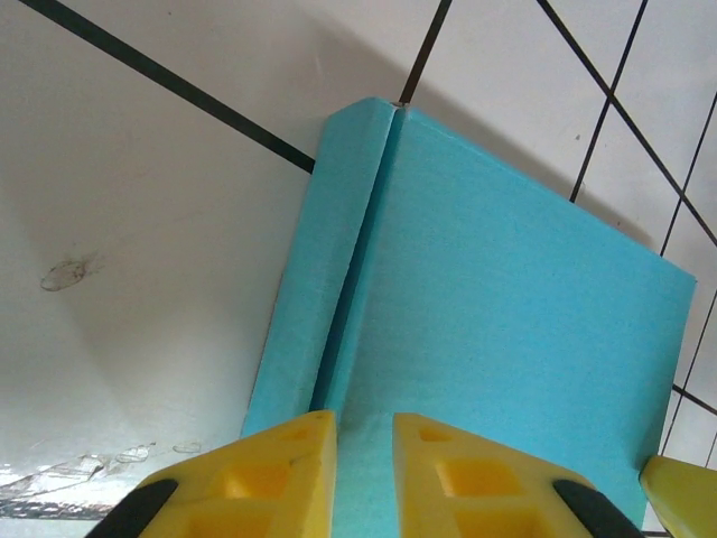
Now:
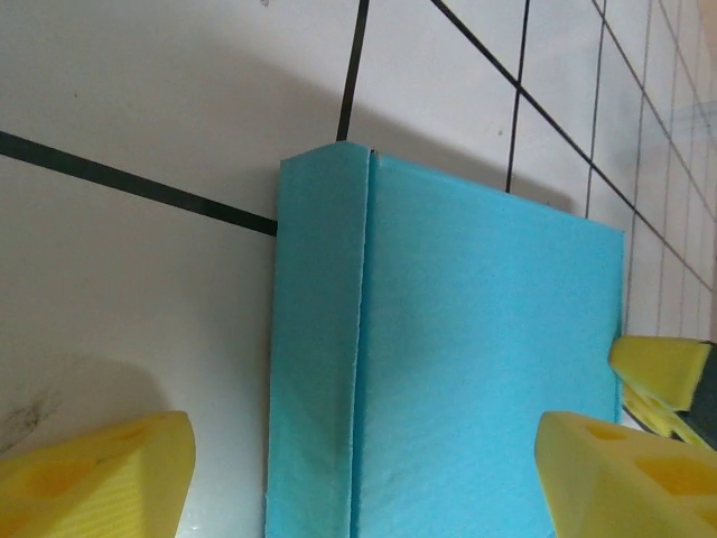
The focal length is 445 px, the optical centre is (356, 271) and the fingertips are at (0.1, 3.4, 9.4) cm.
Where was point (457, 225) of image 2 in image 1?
[486, 201]
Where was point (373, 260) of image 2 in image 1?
[386, 200]
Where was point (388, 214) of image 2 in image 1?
[409, 164]
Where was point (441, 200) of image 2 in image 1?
[472, 170]
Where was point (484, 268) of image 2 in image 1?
[511, 258]
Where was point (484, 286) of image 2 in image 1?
[507, 275]
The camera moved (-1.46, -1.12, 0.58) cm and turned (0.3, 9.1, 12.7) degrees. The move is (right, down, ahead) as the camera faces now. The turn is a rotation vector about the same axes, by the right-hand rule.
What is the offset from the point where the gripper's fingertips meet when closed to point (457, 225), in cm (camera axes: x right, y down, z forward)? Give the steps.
Match in image 1: (486, 201)
Lens distortion: small
Corrected for the turn = (486, 201) rotated by (-0.3, -9.1, -12.7) degrees = (395, 187)
Shift in x = 395 - 457 = -62 px
Pixels from centre = 395 - 356 = 39 px
Depth = (focal length × move right - pixels from centre × move ahead) / shift = (445 × (-1.46) - 39 × 0.58) / (-62) = (-649.7 - 22.62) / (-62) = -672.32 / (-62) = 10.8 cm
Right of the camera = (x - centre x) × depth / focal length = (457 - 356) × 10.8 / 445 = 2.5 cm
Down from the camera = (y - centre y) × depth / focal length = (225 - 271) × 10.8 / 445 = -1.1 cm
From the fingertips = (right, down, depth) - fingertips = (2.5, -1.1, 10.8) - (0.1, 3.4, 9.4) = (2.4, -4.5, 1.4) cm
Between the fingers? no
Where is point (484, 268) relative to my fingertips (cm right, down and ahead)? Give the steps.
Match in image 1: (511, 258)
Lens distortion: small
Corrected for the turn = (511, 258) rotated by (-0.3, -9.1, -12.7) degrees = (430, 236)
Shift in x = 430 - 484 = -54 px
Pixels from centre = 430 - 356 = 74 px
Depth = (focal length × move right - pixels from centre × move ahead) / shift = (445 × (-1.46) - 74 × 0.58) / (-54) = (-649.7 - 42.92) / (-54) = -692.62 / (-54) = 12.8 cm
Right of the camera = (x - centre x) × depth / focal length = (484 - 356) × 12.8 / 445 = 3.7 cm
Down from the camera = (y - centre y) × depth / focal length = (268 - 271) × 12.8 / 445 = -0.1 cm
From the fingertips = (right, down, depth) - fingertips = (3.7, -0.1, 12.8) - (0.1, 3.4, 9.4) = (3.6, -3.5, 3.4) cm
Between the fingers? no
